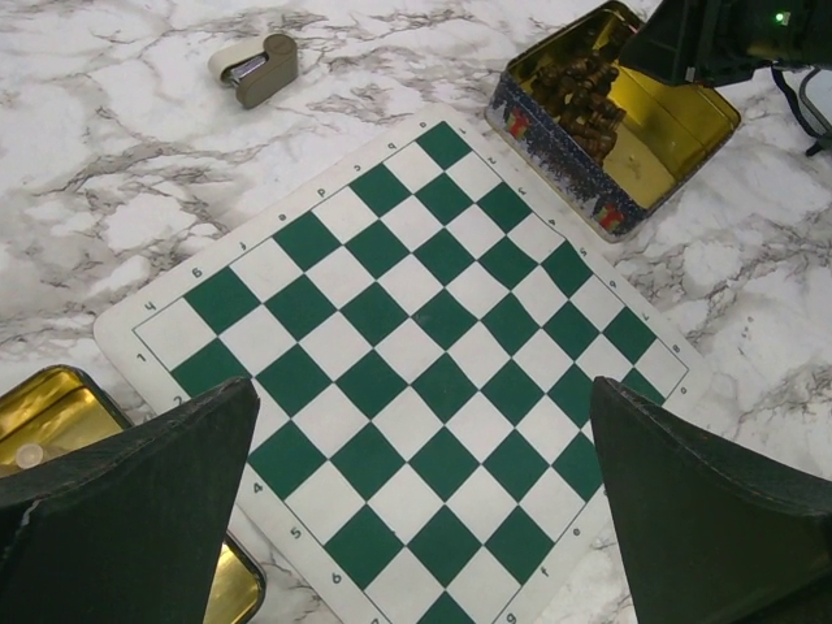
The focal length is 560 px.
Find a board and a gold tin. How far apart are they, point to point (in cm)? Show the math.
Board: at (421, 321), depth ≈ 41.5 cm
Gold tin: at (55, 412), depth ≈ 33.1 cm
Difference in the image plane ≈ 22.1 cm
Depth difference = 41.5 - 33.1 = 8.4 cm
Total distance = sqrt(difference in the image plane^2 + depth difference^2) = sqrt(22.1^2 + 8.4^2) = 23.6 cm
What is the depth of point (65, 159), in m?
0.391
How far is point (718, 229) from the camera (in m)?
0.527
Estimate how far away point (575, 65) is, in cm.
52.6
